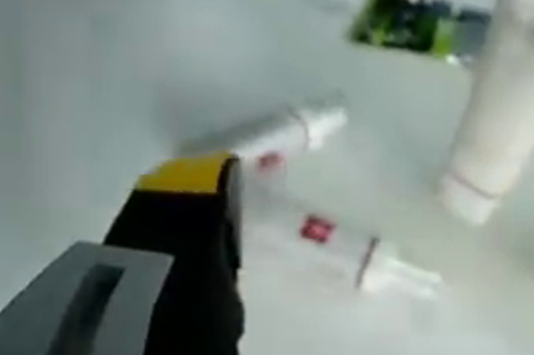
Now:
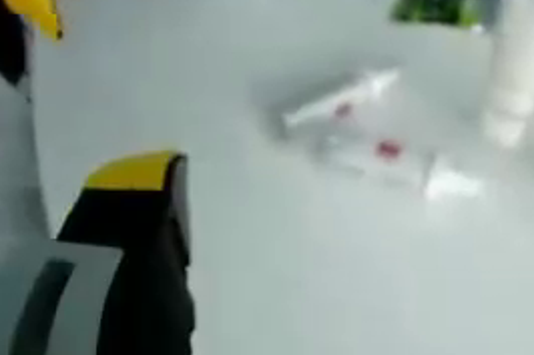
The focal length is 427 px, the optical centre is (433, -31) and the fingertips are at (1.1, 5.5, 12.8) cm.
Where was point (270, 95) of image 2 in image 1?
[185, 126]
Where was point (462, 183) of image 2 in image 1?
[410, 279]
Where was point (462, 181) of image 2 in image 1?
[411, 276]
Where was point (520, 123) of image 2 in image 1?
[493, 201]
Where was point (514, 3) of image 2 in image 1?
[506, 35]
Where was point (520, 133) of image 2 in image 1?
[491, 213]
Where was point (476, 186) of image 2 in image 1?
[428, 285]
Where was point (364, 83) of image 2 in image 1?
[300, 126]
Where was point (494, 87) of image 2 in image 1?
[464, 149]
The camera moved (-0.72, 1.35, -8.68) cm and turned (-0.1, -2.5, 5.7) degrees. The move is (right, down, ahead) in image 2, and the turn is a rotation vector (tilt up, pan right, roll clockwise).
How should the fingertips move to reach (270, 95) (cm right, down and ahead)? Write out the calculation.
In image 1: (185, 126)
Lens distortion: too large to triangulate
Estimated depth ≈ 33.7 cm
Right of the camera ≈ -14.1 cm
Down from the camera ≈ 10.9 cm
Offset = (right, down, depth) − fingertips = (-14.1, 10.9, 33.7) − (1.1, 5.5, 12.8) = (-15.2, 5.4, 20.9) cm
Between the fingers? no
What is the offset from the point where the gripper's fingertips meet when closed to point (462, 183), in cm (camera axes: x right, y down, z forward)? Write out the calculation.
In image 1: (410, 279)
Lens distortion: too large to triangulate
Estimated depth ≈ 25.8 cm
Right of the camera ≈ 1.9 cm
Down from the camera ≈ 14.3 cm
Offset = (right, down, depth) − fingertips = (1.9, 14.3, 25.8) − (1.1, 5.5, 12.8) = (0.8, 8.8, 13.0) cm
Between the fingers? no
